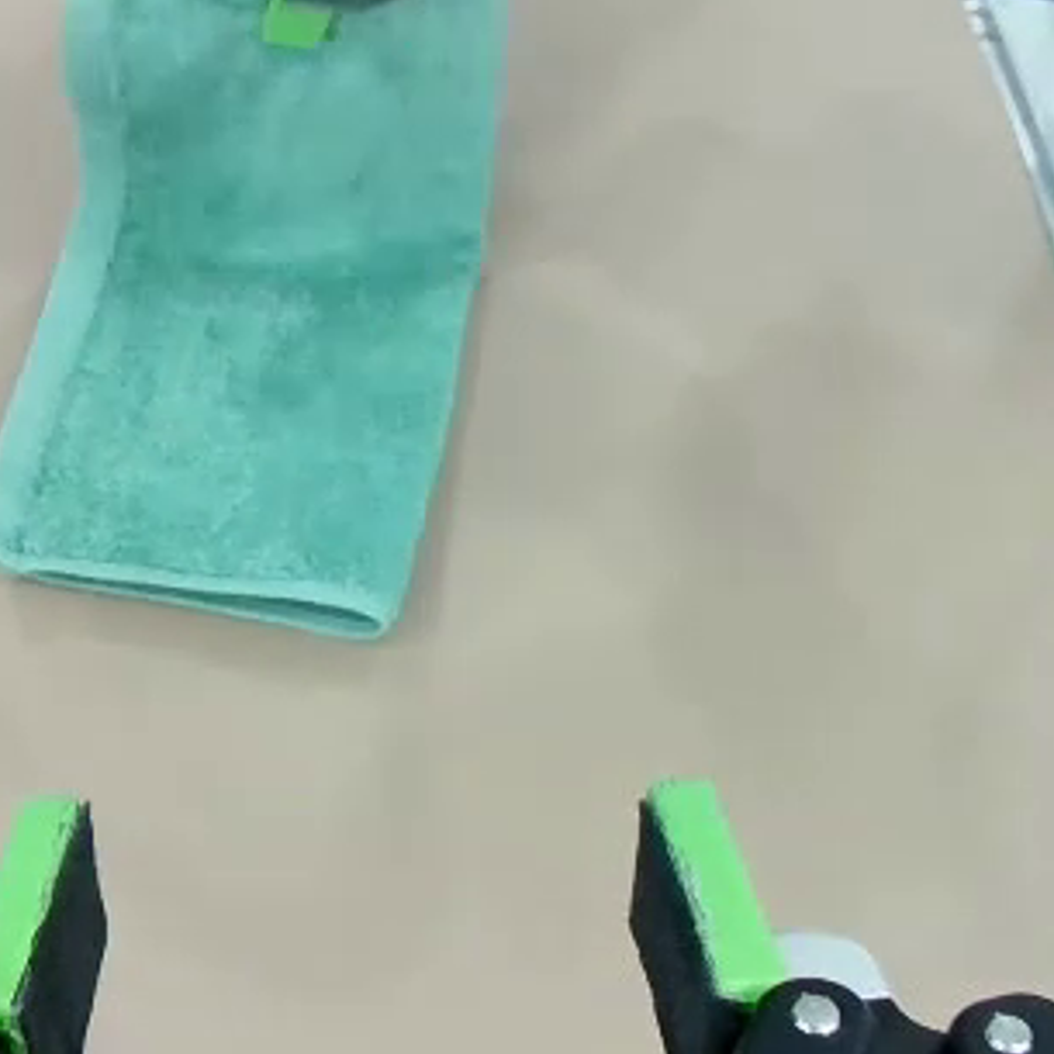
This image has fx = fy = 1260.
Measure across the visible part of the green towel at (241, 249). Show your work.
True size: about 18.1 cm
Endpoints: (74, 218), (471, 292)
Size in pixels = sqrt((471 - 74)^2 + (292 - 218)^2) = 404 px
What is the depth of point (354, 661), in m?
0.46
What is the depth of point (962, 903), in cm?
40.9
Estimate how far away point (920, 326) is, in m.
0.53
